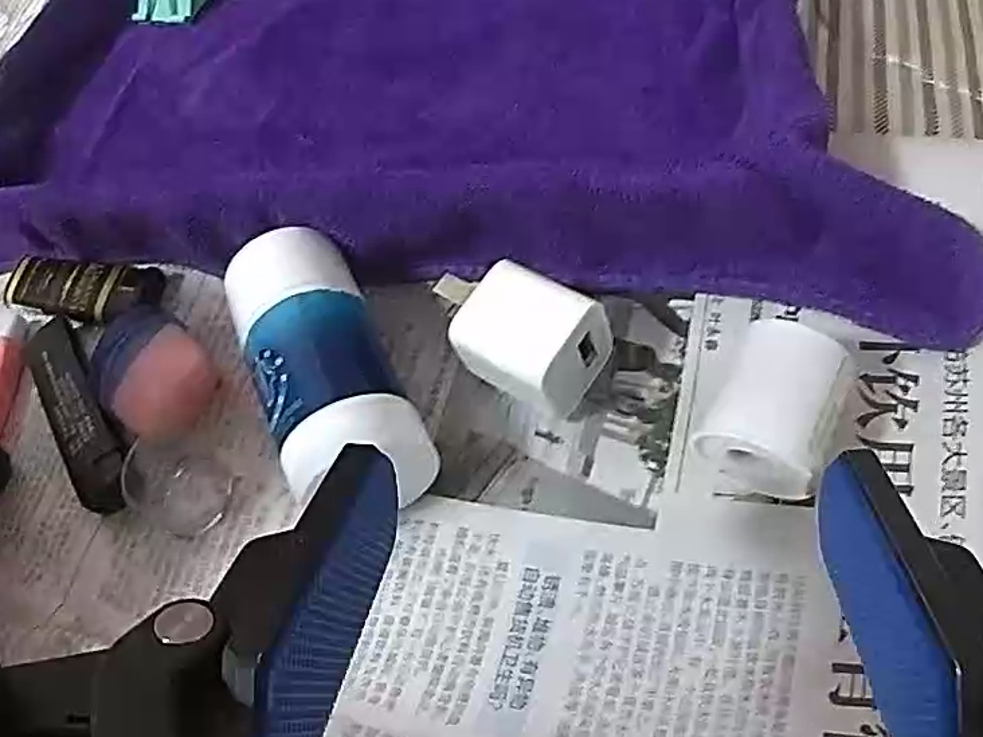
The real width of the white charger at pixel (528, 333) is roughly 3.8 centimeters.
